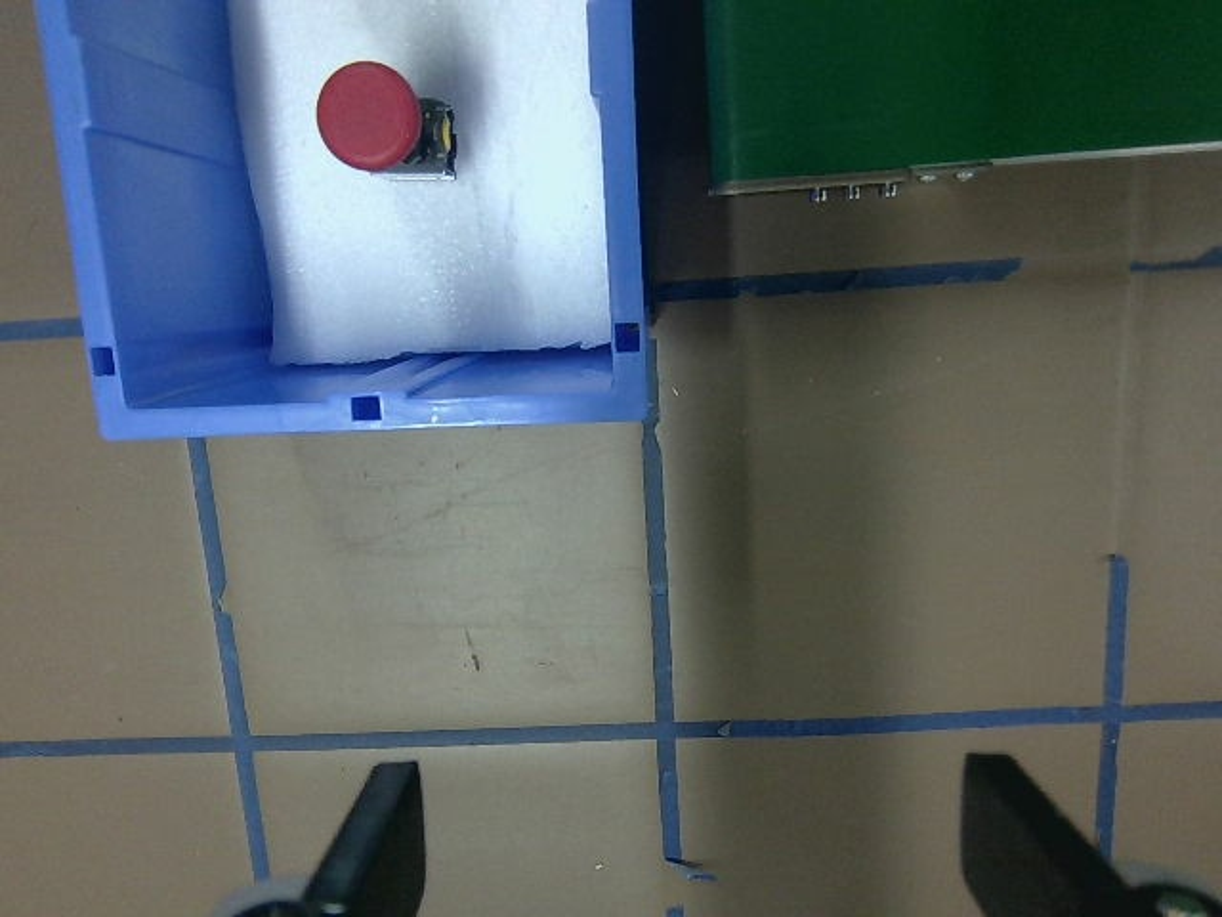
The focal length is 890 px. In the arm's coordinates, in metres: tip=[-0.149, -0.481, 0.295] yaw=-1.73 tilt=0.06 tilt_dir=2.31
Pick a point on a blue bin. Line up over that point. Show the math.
Blue bin: at (365, 400)
Spot straight below the gripper: (666, 478)
Gap right in the picture ≈ -0.108 m
Gap up in the picture ≈ 0.056 m
Picture right, in the arm's axes = (cos(yaw), sin(yaw)) = (cos(-1.73), sin(-1.73)) = (-0.159, -0.987)
Picture up, in the arm's axes = (-sin(yaw), cos(yaw)) = (0.987, -0.159)
Move = gap right · picture right + gap up · picture up = -0.108 · (-0.159, -0.987) + 0.056 · (0.987, -0.159) = (0.072, 0.098) m
Target = tip + move = (-0.149, -0.481) + (0.072, 0.098) = (-0.077, -0.383) m
Length of the move = √(0.072² + 0.098²) = 0.122 m
Lined up to begin with (within 0.02 m)? 0.122 ≥ 0.02, so no
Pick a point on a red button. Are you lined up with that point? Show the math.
Red button: at (367, 115)
Spot straight below the gripper: (666, 478)
Gap right in the picture ≈ -0.108 m
Gap up in the picture ≈ 0.158 m
Picture right, in the arm's axes = (cos(yaw), sin(yaw)) = (cos(-1.73), sin(-1.73)) = (-0.159, -0.987)
Picture up, in the arm's axes = (-sin(yaw), cos(yaw)) = (0.987, -0.159)
Move = gap right · picture right + gap up · picture up = -0.108 · (-0.159, -0.987) + 0.158 · (0.987, -0.159) = (0.173, 0.081) m
Target = tip + move = (-0.149, -0.481) + (0.173, 0.081) = (0.024, -0.400) m
Length of the move = √(0.173² + 0.081²) = 0.191 m
Lined up (within 0.02 m)? 0.191 ≥ 0.02, so no
